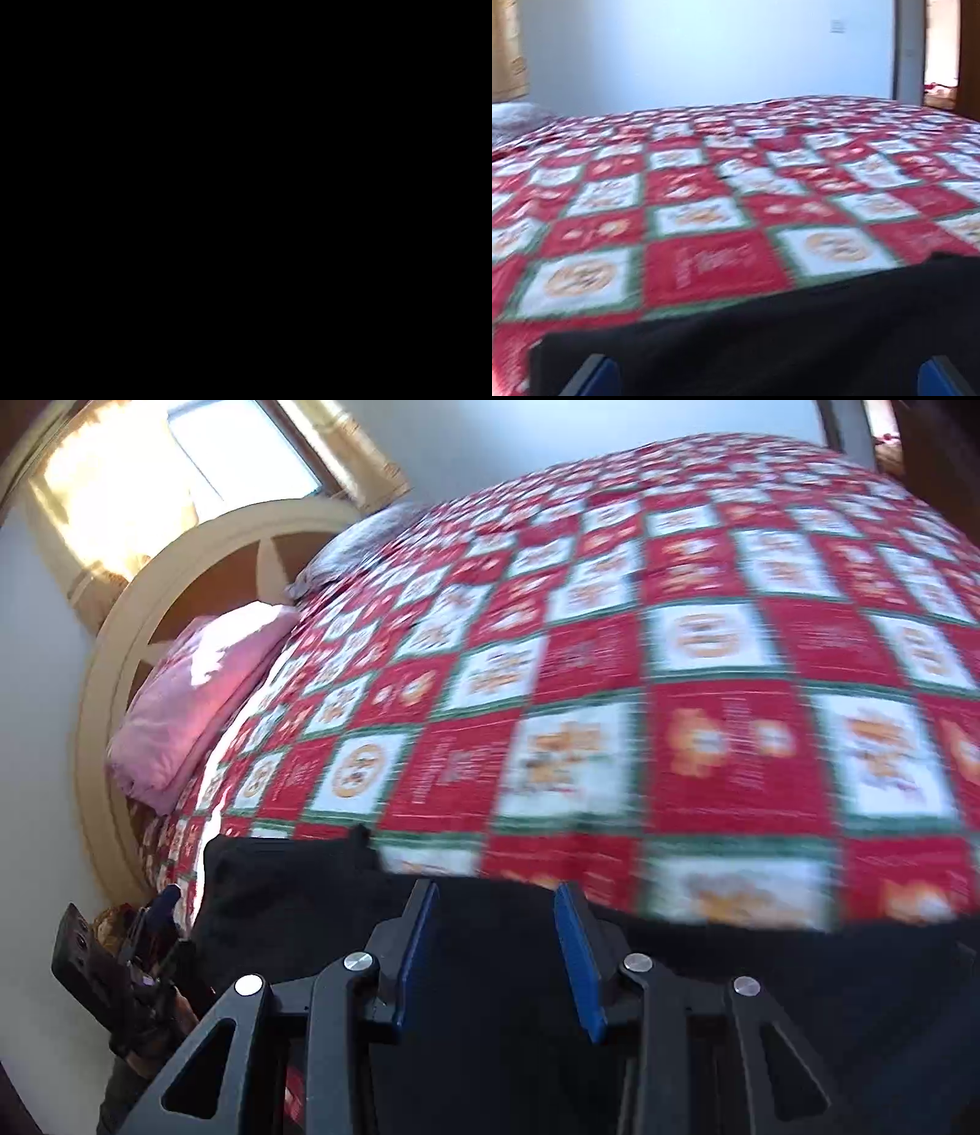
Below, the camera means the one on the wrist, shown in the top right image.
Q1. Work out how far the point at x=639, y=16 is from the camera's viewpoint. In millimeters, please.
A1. 2179

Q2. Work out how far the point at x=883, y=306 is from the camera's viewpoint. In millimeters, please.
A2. 200

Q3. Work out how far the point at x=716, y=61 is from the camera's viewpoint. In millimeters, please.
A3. 2360

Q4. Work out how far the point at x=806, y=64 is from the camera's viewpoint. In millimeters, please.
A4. 2466

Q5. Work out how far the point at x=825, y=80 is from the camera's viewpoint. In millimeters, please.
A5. 2523

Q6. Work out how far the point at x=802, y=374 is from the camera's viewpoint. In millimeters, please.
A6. 163

